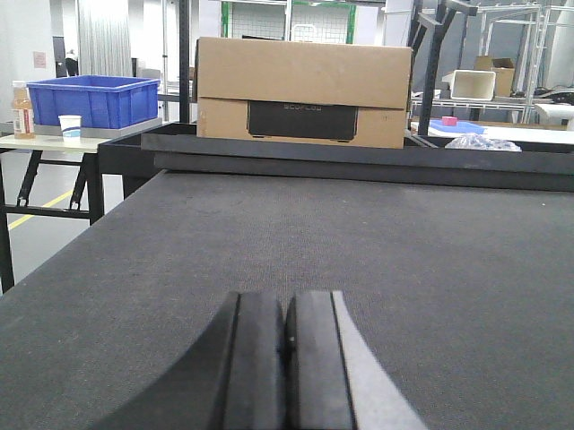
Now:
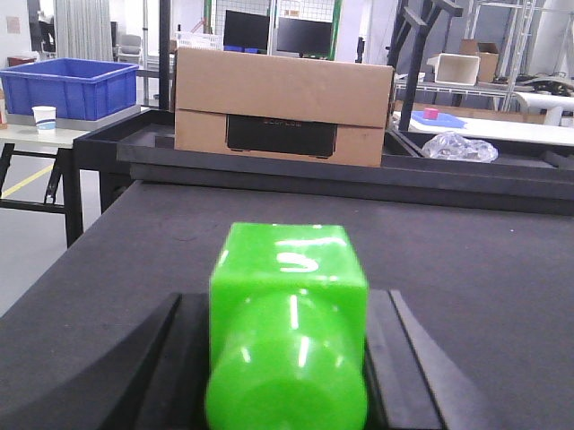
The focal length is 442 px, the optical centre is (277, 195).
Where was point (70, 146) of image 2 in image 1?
[95, 151]
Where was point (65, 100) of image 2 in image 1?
[89, 110]
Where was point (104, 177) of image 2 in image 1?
[127, 181]
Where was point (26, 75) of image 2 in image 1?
[53, 86]
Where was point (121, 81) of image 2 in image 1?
[143, 94]
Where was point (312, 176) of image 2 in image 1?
[334, 160]
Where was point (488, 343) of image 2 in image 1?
[529, 290]
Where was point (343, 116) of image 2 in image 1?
[363, 98]
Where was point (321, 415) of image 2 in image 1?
out of view
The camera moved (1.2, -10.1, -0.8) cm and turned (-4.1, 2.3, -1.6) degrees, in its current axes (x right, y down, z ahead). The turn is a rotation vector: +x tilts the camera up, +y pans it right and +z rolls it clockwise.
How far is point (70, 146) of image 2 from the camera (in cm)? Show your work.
In image 1: (95, 151)
Lens distortion: small
With the camera's turn undone = (95, 151) rotated by (4.1, -2.3, 1.6) degrees = (74, 112)
Disparity in y = 112 − 146 = -34 px
Pixels from centre = 112 − 195 = -83 px
Depth = (focal length × move down − pixels from centre × move ahead) / disparity = (442 × (-10.1) − (-83) × (-0.8)) / (-34) = (-4464.2 − 66.4) / (-34) = -4530.6 / (-34) = 133.3 cm
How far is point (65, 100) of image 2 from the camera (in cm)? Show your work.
In image 1: (89, 110)
Lens distortion: small
With the camera's turn undone = (89, 110) rotated by (4.1, -2.3, 1.6) degrees = (67, 69)
Disparity in y = 69 − 100 = -31 px
Pixels from centre = 69 − 195 = -126 px
Depth = (focal length × move down − pixels from centre × move ahead) / disparity = (442 × (-10.1) − (-126) × (-0.8)) / (-31) = (-4464.2 − 100.8) / (-31) = -4565 / (-31) = 147.3 cm
